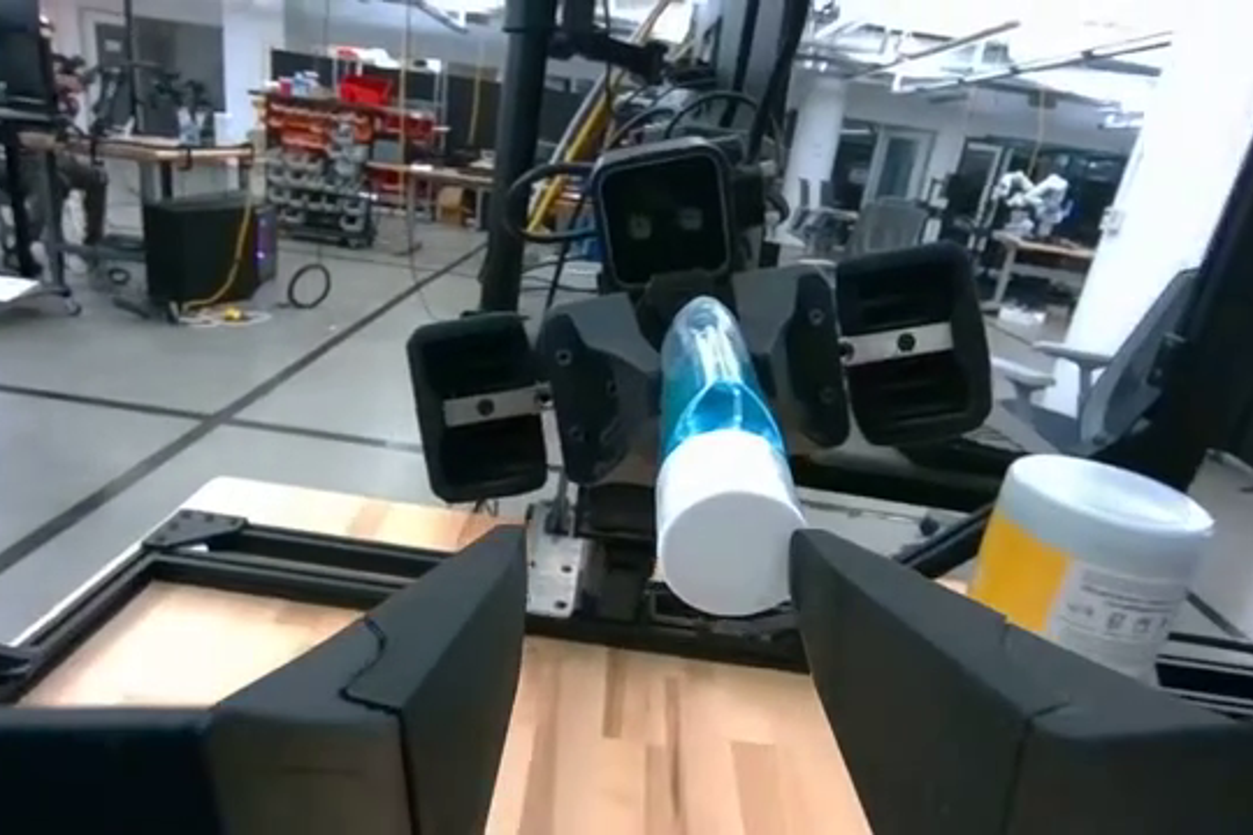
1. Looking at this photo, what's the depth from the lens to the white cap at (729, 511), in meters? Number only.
0.109
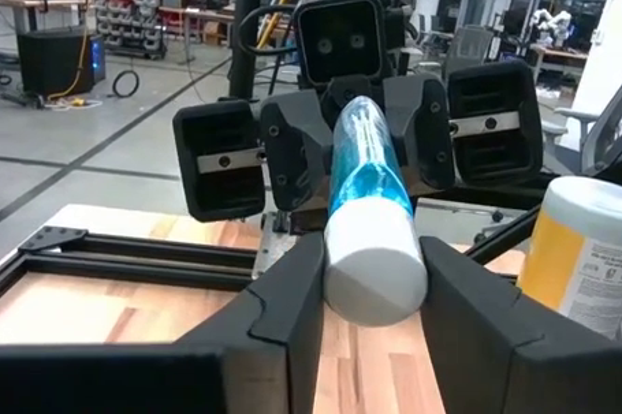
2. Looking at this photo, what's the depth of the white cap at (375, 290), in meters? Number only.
0.092
